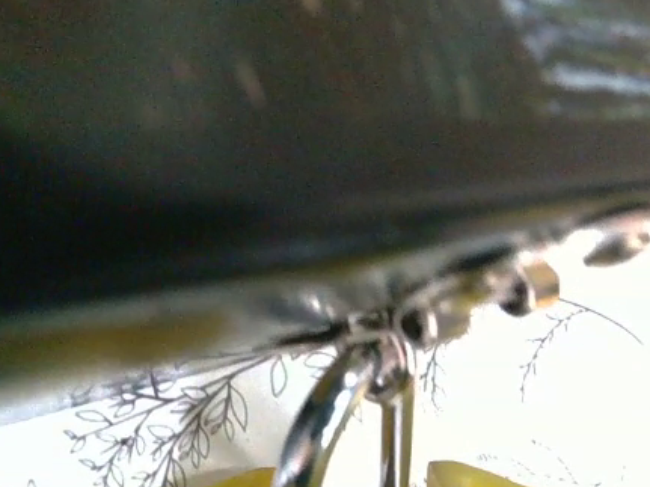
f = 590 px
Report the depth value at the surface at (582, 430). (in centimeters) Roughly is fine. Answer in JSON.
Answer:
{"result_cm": 15}
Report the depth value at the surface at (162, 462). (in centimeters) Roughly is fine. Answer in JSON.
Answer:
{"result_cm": 9}
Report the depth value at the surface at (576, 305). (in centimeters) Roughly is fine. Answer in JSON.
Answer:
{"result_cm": 16}
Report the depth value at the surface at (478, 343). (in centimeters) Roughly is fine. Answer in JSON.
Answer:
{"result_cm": 14}
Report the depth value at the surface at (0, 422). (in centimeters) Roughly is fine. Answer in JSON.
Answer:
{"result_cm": 9}
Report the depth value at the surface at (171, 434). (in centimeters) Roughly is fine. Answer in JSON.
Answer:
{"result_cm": 10}
